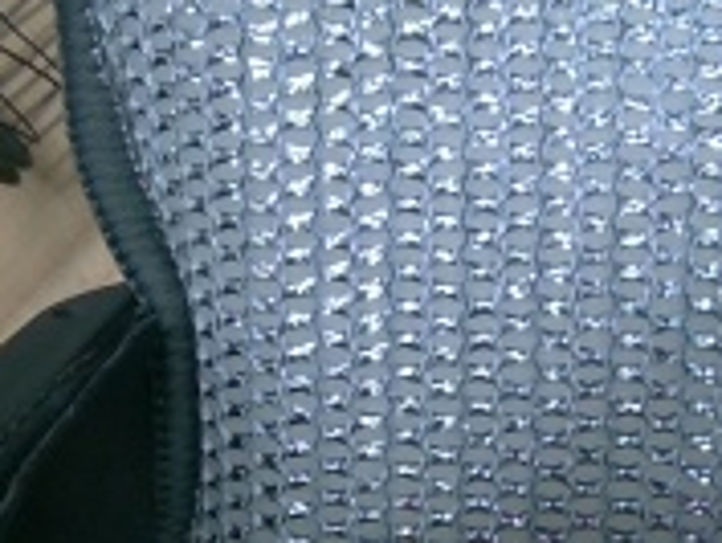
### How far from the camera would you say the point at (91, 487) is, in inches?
3 inches

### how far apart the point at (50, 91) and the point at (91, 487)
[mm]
146 millimeters

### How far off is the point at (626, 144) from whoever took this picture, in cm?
7 centimeters

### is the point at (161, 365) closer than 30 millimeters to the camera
No

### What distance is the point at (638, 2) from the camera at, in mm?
73 millimeters

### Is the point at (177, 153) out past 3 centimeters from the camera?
Yes

